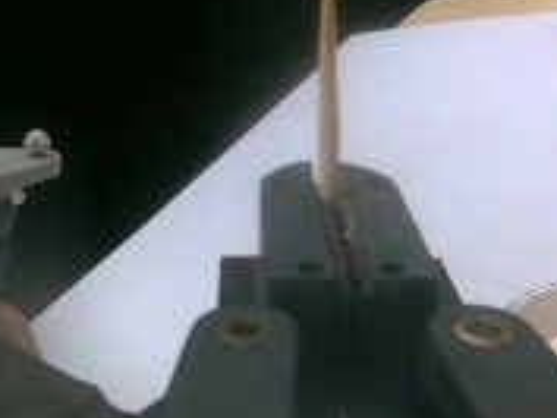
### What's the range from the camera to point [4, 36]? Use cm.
About 95.0 cm from the camera.

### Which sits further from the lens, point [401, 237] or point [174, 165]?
The more distant is point [174, 165].

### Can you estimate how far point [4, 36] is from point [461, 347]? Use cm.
100.4 cm or so.

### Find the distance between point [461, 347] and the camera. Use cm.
I'd say 7.1 cm.

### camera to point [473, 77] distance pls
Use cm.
The camera is 43.9 cm from point [473, 77].

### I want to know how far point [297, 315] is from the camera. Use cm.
I'd estimate 8.0 cm.

